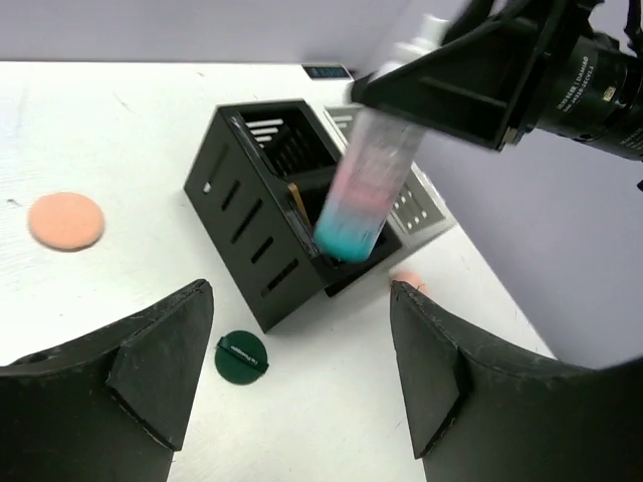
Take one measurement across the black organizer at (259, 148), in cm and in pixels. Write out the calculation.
Actual size ≈ 23.6 cm
Edges: (228, 105), (335, 293)
Size in the image = √((335 − 228)² + (293 − 105)²) = 216 px
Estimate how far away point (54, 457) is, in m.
0.064
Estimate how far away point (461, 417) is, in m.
0.075
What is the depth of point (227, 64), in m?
0.589
